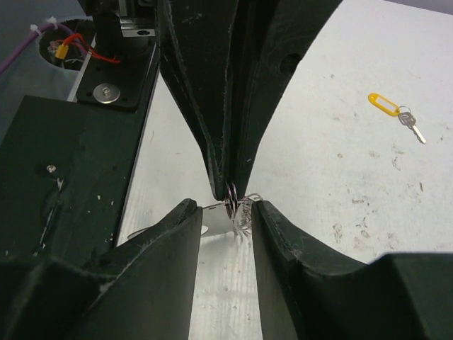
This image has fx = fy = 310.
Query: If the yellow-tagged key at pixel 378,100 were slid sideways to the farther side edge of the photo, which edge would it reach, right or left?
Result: left
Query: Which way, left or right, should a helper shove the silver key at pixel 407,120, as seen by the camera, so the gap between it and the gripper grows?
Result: right
